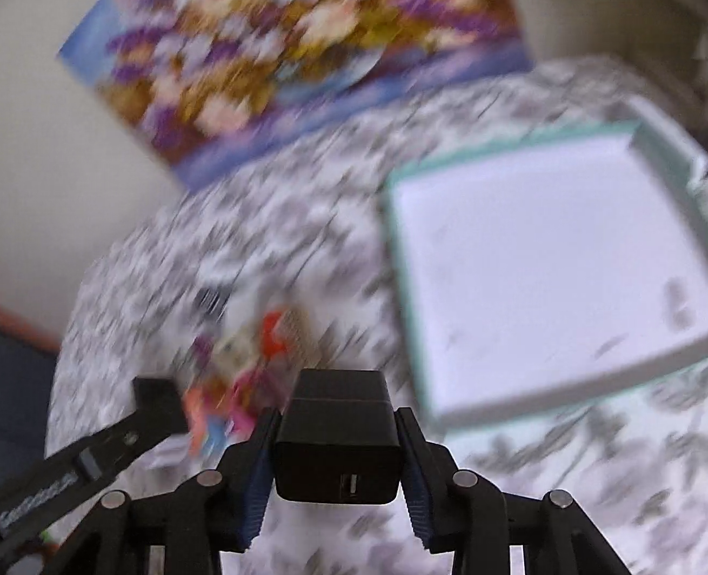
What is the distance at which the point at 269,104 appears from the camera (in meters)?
0.411

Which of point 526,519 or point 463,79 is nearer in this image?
point 526,519

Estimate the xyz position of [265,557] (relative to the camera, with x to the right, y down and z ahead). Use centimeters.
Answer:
(-7.3, 22.6, 20.4)

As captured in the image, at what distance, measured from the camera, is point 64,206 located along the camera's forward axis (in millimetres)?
548

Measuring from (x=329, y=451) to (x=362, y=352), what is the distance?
0.177m

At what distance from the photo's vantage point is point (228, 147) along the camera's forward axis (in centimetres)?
46.1

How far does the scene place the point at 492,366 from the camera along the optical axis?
21.6 centimetres

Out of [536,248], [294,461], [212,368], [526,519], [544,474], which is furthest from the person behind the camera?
[212,368]

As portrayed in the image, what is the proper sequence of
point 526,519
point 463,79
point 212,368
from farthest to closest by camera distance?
1. point 463,79
2. point 212,368
3. point 526,519

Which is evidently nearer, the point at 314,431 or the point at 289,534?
the point at 314,431

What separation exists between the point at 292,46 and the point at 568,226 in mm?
379

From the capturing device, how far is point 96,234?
63.8 cm

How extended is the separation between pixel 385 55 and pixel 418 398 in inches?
15.95

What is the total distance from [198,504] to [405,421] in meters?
0.070

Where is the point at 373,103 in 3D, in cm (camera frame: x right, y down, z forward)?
(3.0, -25.9, 41.4)

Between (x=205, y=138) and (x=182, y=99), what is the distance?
0.076m

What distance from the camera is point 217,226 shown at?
1.429 ft

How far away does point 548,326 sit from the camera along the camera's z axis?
0.694ft

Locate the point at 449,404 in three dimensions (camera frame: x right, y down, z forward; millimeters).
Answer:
(68, 80, 216)

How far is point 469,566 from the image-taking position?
43 millimetres

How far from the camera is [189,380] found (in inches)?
12.85

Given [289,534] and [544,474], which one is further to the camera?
[289,534]

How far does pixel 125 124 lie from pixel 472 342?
0.572 m
